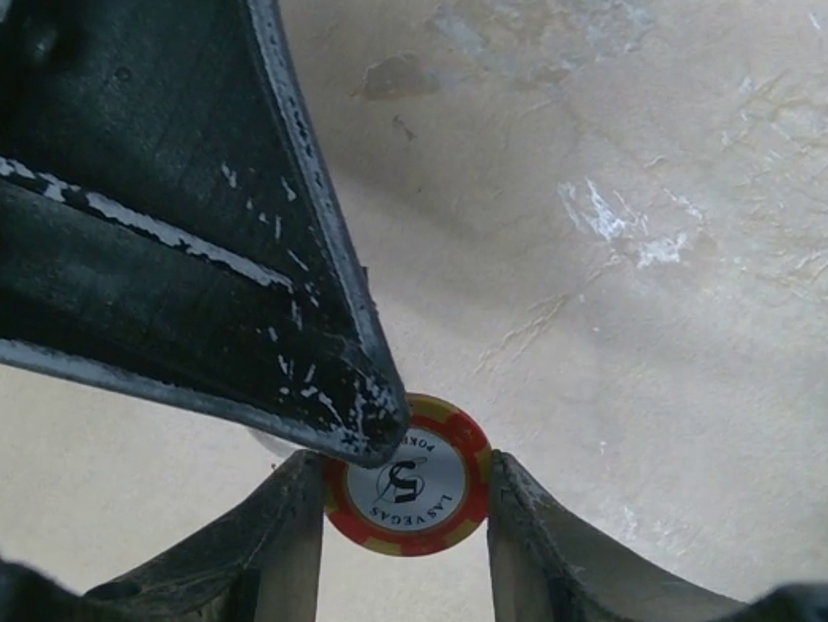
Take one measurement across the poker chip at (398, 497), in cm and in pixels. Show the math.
Physical span: about 3.9 cm
Edge pixels: (349, 538), (481, 430)
Span in pixels = sqrt((481 - 349)^2 + (538 - 430)^2) = 171 px
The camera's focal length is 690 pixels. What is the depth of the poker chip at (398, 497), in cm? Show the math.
Distance = focal length * physical span / span in pixels = 690 * 3.9 / 171 = 15.7 cm
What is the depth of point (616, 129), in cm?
21.9
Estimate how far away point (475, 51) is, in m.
0.220
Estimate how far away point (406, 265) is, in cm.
23.9
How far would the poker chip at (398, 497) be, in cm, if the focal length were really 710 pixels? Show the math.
Distance = focal length * physical span / span in pixels = 710 * 3.9 / 171 = 16.2 cm
